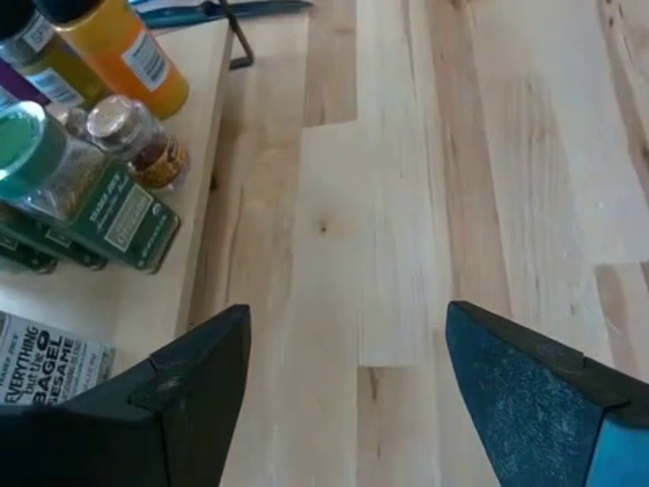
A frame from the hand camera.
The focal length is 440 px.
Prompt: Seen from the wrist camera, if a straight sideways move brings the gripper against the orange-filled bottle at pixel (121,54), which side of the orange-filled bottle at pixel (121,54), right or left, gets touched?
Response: right

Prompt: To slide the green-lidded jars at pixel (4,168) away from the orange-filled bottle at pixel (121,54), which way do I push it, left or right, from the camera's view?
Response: left

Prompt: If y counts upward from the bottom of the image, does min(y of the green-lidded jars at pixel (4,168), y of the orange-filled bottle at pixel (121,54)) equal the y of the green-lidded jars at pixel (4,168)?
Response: yes

